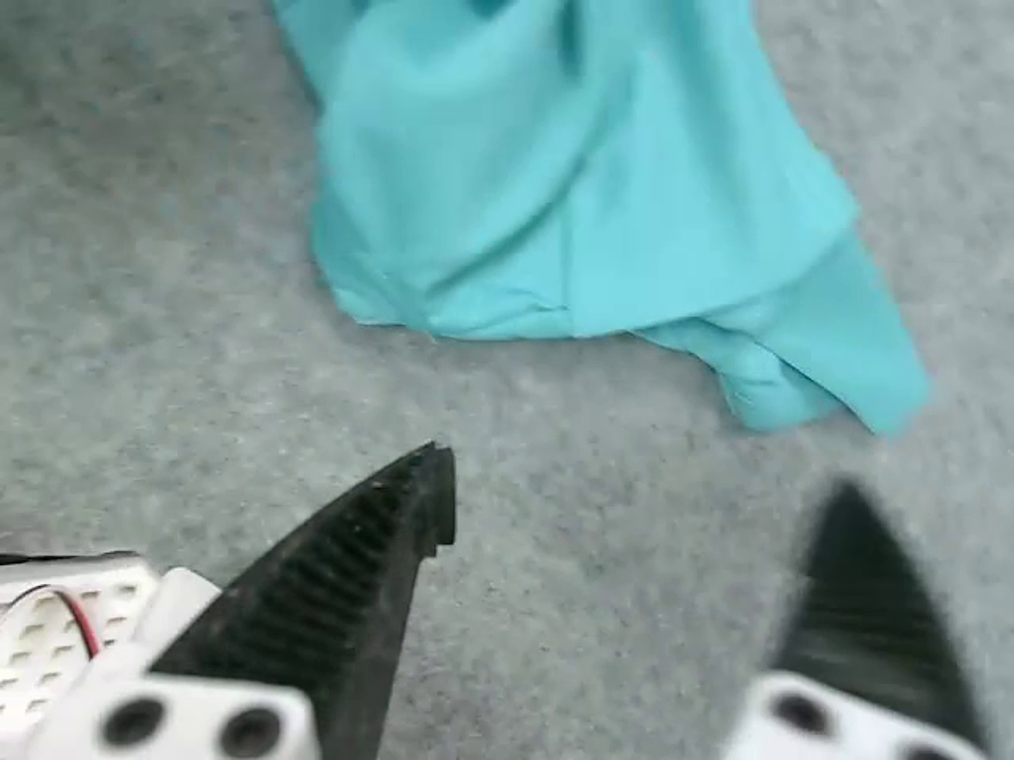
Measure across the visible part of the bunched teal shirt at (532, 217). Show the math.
True span ~ 17.4 cm
Opposite edges: (312, 217), (856, 217)
Apparent span = 856 - 312 = 544 px
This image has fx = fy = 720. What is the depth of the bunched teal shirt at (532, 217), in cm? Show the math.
Depth = focal length * true span / apparent span = 720 * 17.4 / 544 = 23.0 cm
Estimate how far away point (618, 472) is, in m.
0.251
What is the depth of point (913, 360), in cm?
27.3
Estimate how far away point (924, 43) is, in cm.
25.1
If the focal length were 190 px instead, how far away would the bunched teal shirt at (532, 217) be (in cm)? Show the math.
Depth = focal length * true span / apparent span = 190 * 17.4 / 544 = 6.1 cm
